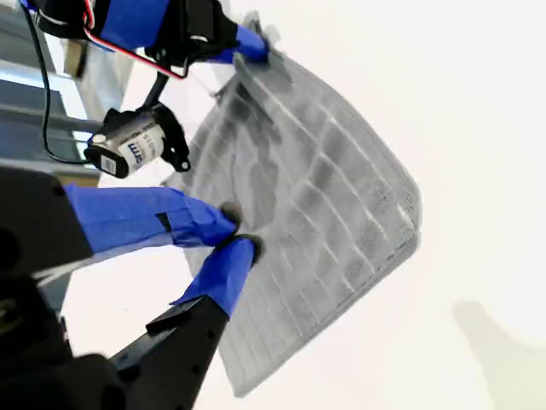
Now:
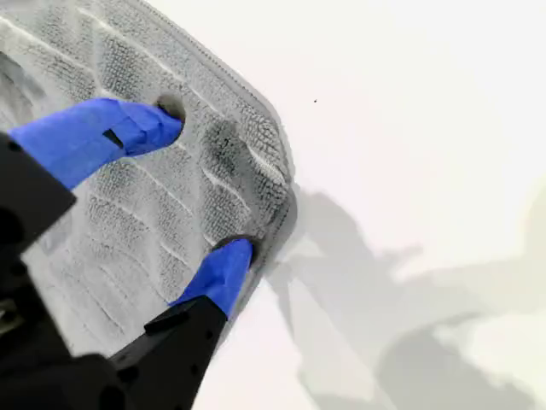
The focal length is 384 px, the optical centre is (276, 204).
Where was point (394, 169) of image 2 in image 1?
[481, 243]
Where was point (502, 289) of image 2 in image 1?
[527, 328]
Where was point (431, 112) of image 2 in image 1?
[510, 218]
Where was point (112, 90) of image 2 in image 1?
[326, 154]
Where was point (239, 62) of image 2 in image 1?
[401, 156]
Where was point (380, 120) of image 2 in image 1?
[480, 214]
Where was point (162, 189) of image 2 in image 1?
[335, 215]
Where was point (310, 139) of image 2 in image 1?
[433, 212]
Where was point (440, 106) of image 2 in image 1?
[516, 217]
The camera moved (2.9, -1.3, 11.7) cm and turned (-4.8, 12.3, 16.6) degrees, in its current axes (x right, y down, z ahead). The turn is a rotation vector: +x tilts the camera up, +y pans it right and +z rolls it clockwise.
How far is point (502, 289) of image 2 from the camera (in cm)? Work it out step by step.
In image 1: (527, 328)
Lens distortion: small
Without the rotation = (527, 328) rotated by (4.8, -12.3, -16.6) degrees = (437, 226)
Parallax in x = 437 − 502 = -65 px
Pixels from centre = 437 − 276 = 161 px
Depth = (focal length × move right − pixels from centre × move ahead) ÷ parallax = (384 × 2.9 − 161 × 11.7) ÷ (-65) = (1113.6 − 1883.7) ÷ (-65) = -770.1 ÷ (-65) = 11.8 cm
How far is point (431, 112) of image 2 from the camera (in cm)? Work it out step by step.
In image 1: (510, 218)
Lens distortion: small
Without the rotation = (510, 218) rotated by (4.8, -12.3, -16.6) degrees = (401, 136)
Parallax in x = 401 − 431 = -30 px
Pixels from centre = 401 − 276 = 125 px
Depth = (focal length × move right − pixels from centre × move ahead) ÷ parallax = (384 × 2.9 − 125 × 11.7) ÷ (-30) = (1113.6 − 1462.5) ÷ (-30) = -348.9 ÷ (-30) = 11.6 cm
